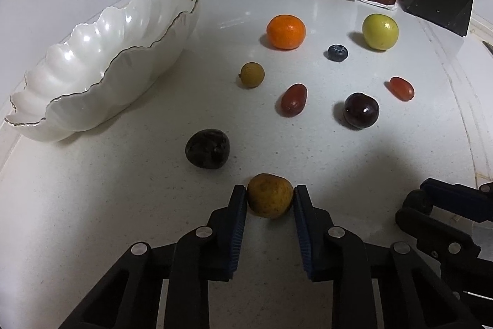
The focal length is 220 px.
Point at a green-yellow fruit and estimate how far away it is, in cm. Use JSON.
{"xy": [380, 31], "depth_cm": 21.0}
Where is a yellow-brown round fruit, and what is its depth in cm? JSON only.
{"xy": [270, 196], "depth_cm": 10.9}
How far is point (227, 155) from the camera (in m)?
0.139
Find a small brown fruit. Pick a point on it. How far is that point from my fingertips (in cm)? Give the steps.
Where the fingertips would meet: at (268, 192), depth ~ 13.1 cm
Small brown fruit: at (253, 74), depth ~ 18.3 cm
Ahead = object depth - fingertip depth = 18.3 - 13.1 = 5.2 cm
Right of the fingertips ~ -1.4 cm
Down from the fingertips ~ -8.7 cm
Straight-line distance = sqrt(ahead**2 + right**2 + down**2) = sqrt(5.2**2 + (-1.4)**2 + (-8.7)**2) = 10.2 cm
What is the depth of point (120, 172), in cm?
14.2
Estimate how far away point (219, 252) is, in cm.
7.1
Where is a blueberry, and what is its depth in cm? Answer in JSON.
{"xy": [337, 52], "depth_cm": 21.2}
